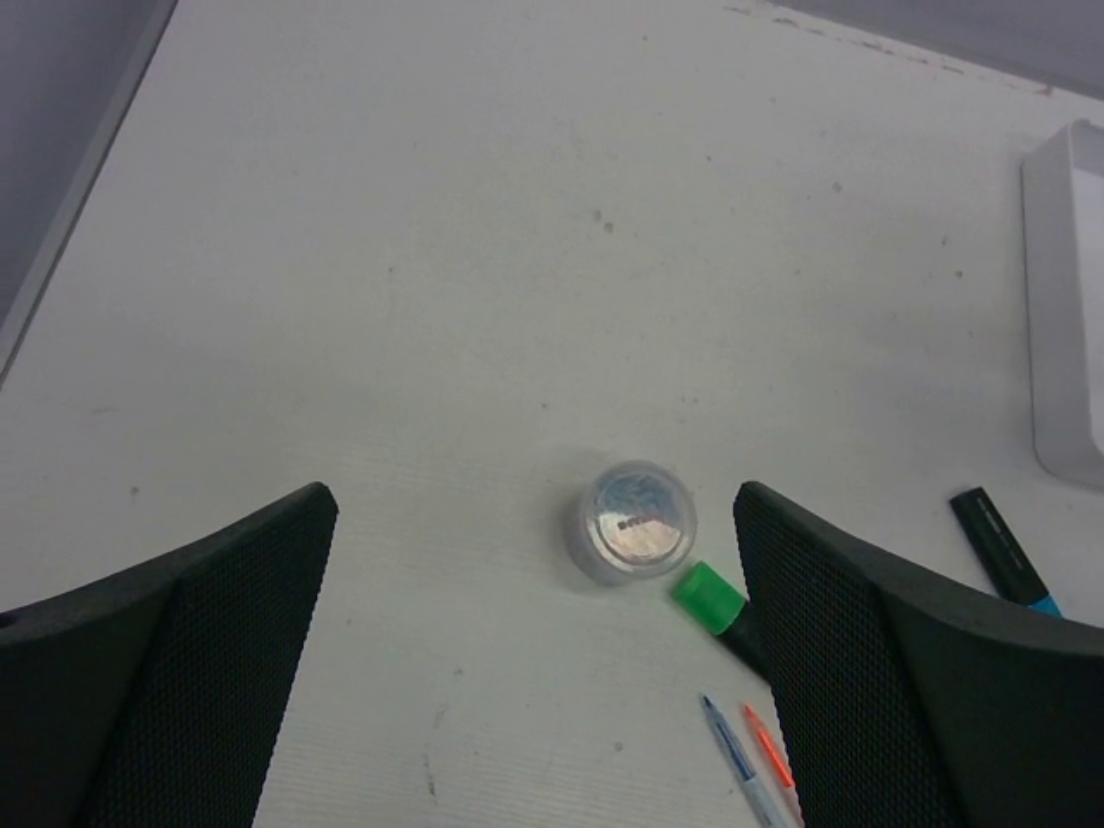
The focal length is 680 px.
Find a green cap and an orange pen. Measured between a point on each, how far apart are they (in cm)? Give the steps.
Green cap: pixel (702, 594), depth ≈ 36.4 cm
Orange pen: pixel (765, 733), depth ≈ 36.1 cm
Gap in the image plane ≈ 8.2 cm
Depth gap = 36.4 − 36.1 = 0.3 cm
Distance = √(gap in the image plane² + depth gap²) = √(8.2² + 0.3²) = 8.2 cm
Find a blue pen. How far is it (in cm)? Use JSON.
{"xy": [749, 780], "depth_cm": 35.2}
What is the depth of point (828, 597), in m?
0.102
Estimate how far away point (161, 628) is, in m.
0.087
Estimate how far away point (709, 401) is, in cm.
41.7
